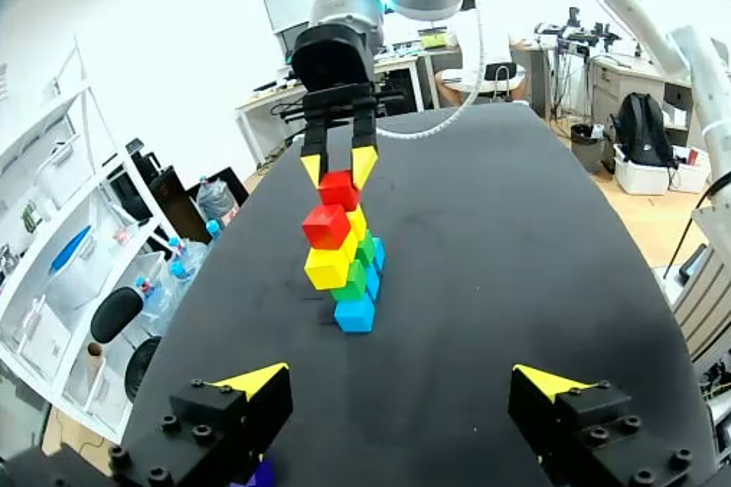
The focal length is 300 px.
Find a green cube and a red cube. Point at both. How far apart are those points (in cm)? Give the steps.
Green cube: pixel (353, 288), depth ≈ 29.0 cm
Red cube: pixel (325, 226), depth ≈ 25.5 cm
Difference across the image ≈ 6.0 cm
Depth difference = 29.0 - 25.5 = 3.5 cm
Distance = sqrt(difference across the image^2 + depth difference^2) = sqrt(6.0^2 + 3.5^2) = 6.9 cm
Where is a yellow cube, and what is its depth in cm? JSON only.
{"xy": [358, 219], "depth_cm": 31.7}
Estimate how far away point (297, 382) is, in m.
0.28
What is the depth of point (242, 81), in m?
2.38
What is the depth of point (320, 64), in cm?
24.4
